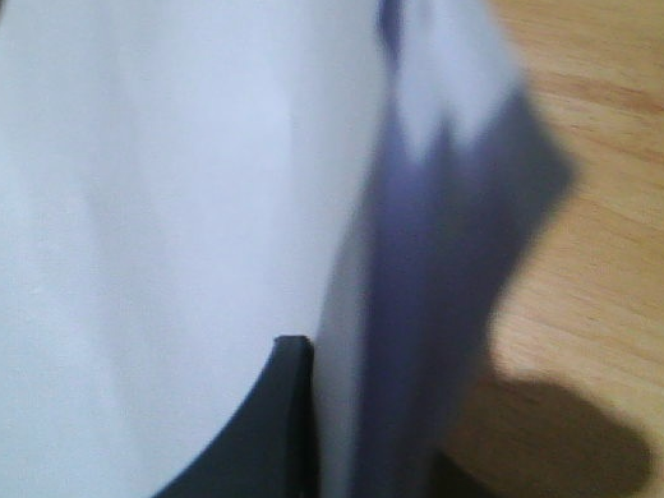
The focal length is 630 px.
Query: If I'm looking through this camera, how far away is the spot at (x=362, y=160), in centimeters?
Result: 20.0 cm
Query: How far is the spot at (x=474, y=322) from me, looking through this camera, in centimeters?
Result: 18.5 cm
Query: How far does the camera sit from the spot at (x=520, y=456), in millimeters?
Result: 202 mm
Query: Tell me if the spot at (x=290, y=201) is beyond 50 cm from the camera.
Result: no
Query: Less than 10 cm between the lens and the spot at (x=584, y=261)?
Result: no
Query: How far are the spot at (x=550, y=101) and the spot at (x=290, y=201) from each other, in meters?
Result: 0.106 m
